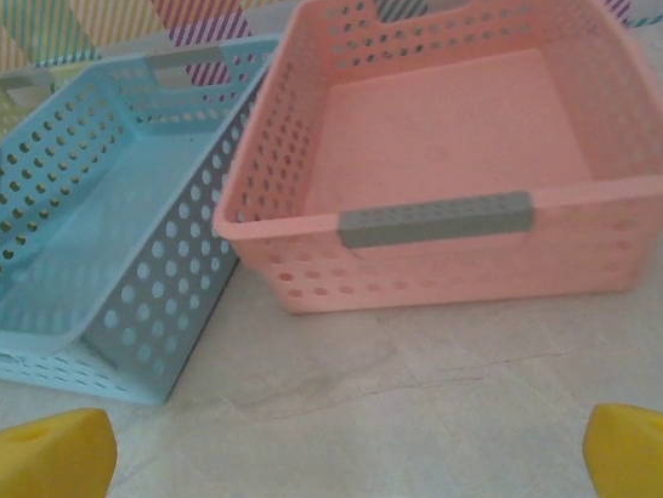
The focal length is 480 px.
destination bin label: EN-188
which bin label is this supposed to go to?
it should go to the bin labeled EN-188.
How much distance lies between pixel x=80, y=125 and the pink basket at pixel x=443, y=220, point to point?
approx. 38.0 centimeters
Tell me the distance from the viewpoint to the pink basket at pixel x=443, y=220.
approx. 19.1 centimeters
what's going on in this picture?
two empty plastic baskets with holes in them sit side by side on a pale surface, with a colorful patterned background behind them and gripper tips at the bottom corners.
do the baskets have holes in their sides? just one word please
yes
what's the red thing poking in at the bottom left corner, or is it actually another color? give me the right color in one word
yellow
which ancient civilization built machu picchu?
the inca
